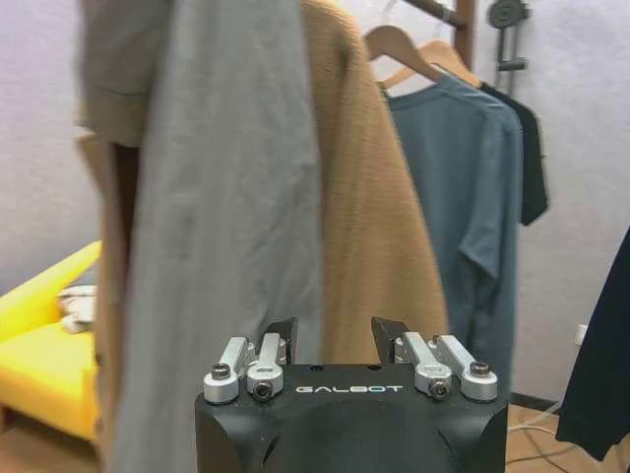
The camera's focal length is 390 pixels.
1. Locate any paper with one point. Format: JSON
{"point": null}
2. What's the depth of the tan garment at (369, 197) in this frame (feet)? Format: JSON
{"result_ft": 0.9}
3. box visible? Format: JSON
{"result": false}
